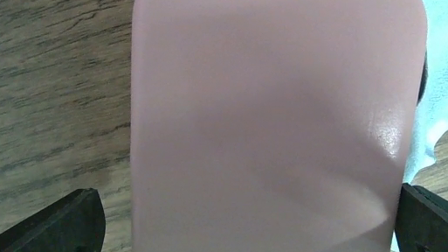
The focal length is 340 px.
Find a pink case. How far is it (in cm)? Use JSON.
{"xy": [277, 66], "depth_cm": 7.6}
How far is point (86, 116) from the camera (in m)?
0.10
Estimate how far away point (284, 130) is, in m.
0.08
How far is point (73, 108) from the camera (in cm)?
10.2
